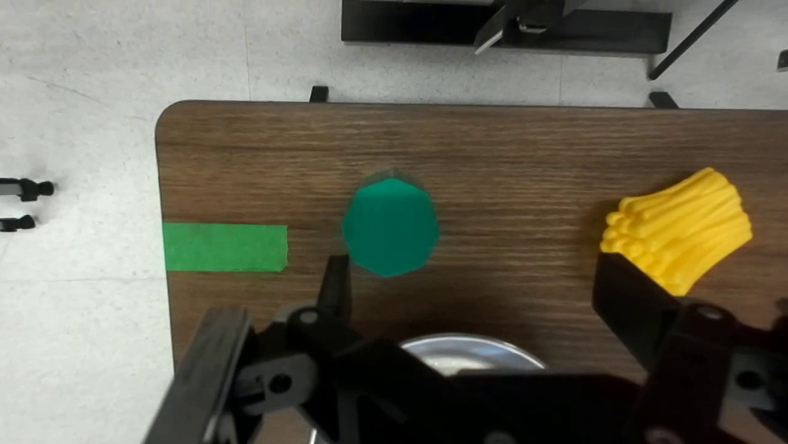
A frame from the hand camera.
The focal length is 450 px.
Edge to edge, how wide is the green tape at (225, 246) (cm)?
About 2.4 centimetres.

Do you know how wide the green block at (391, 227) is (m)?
About 0.036 metres.

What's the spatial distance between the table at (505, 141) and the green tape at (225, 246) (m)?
About 0.146 metres.

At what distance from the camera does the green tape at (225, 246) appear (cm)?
About 22.4 centimetres.

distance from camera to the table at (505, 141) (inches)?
About 8.4 inches.

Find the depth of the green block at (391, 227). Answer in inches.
About 6.8 inches.

